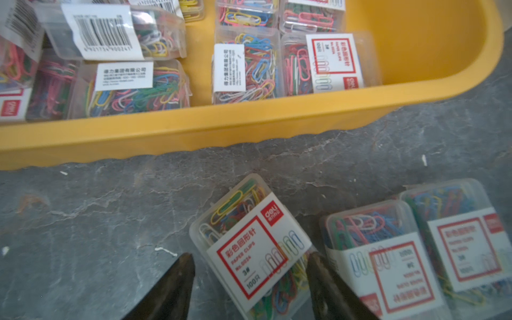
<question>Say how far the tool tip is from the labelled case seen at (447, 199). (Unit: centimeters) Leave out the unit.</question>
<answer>12.6</answer>
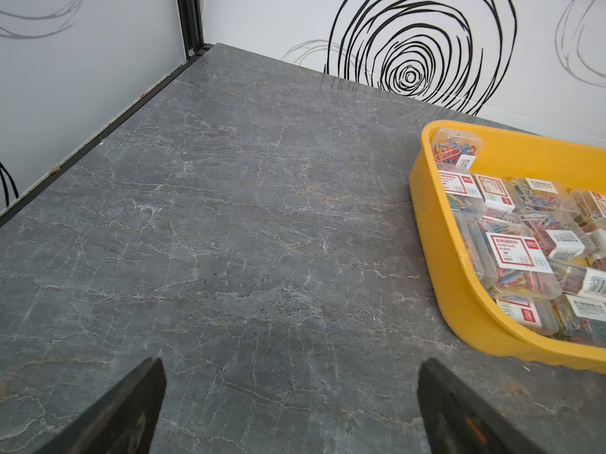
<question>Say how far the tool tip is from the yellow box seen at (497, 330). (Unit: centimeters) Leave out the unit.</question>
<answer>18.2</answer>
